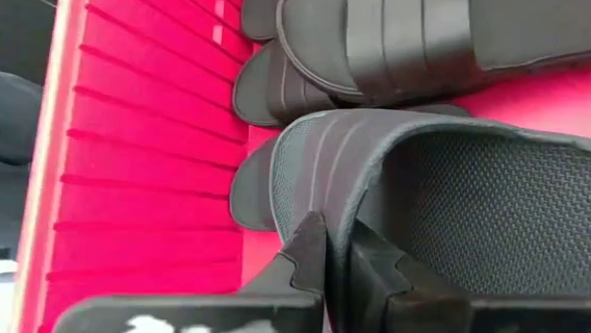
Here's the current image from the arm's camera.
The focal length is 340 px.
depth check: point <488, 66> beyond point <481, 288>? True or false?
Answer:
true
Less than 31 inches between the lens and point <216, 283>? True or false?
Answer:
true
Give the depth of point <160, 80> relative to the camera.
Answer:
Relative to the camera, point <160, 80> sits at a depth of 11.8 inches.
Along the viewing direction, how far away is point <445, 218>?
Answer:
Relative to the camera, point <445, 218> sits at a depth of 5.4 inches.
